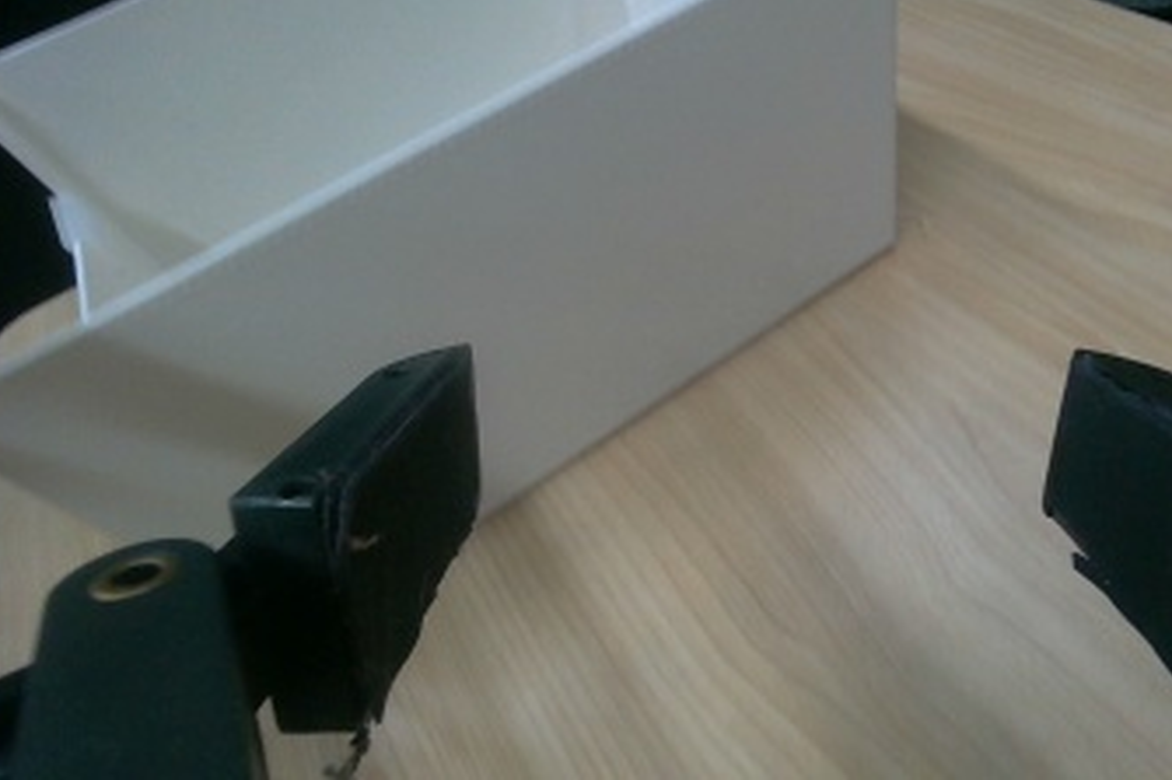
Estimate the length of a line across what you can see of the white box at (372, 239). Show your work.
Actual span ≈ 33.5 cm
Opposite edges: (68, 239), (890, 239)
Apparent span = 890 - 68 = 822 px
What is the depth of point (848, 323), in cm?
30.6
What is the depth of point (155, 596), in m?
0.059
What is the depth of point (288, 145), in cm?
36.2
